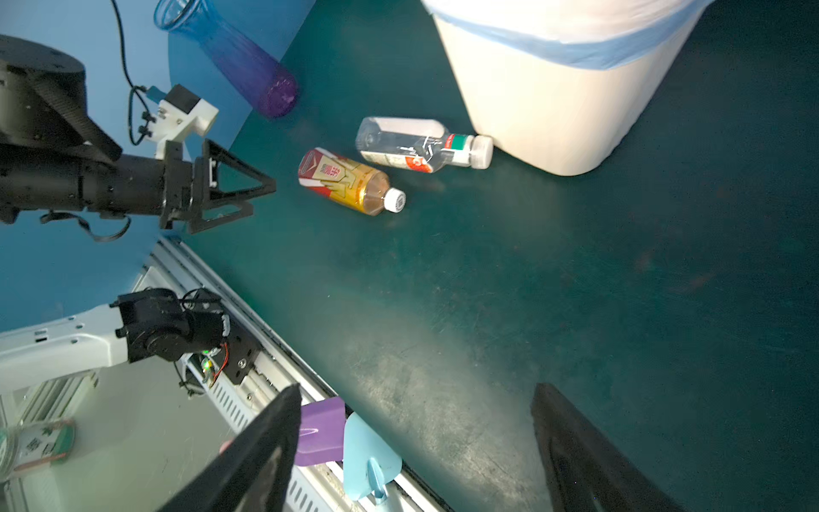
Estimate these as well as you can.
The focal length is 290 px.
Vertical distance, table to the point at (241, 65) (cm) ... 11.1
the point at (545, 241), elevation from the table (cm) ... 0.0
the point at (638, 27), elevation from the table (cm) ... 22.3
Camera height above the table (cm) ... 38.5
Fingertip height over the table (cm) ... 28.7
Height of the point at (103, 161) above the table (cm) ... 26.9
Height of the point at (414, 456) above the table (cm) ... 0.0
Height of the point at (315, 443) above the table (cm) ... 1.7
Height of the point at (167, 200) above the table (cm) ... 22.9
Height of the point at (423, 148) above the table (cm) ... 4.7
